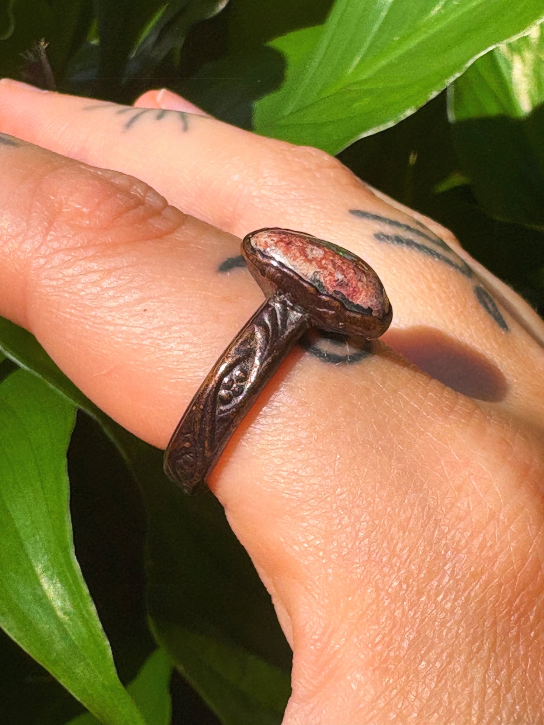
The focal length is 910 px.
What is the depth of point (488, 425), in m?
0.092
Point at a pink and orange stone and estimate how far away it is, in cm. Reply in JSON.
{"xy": [325, 268], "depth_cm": 8.4}
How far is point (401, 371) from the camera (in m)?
0.092
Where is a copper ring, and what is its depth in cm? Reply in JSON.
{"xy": [273, 335], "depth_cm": 8.5}
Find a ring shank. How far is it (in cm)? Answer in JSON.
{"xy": [232, 391], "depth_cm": 8.3}
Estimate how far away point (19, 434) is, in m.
0.115
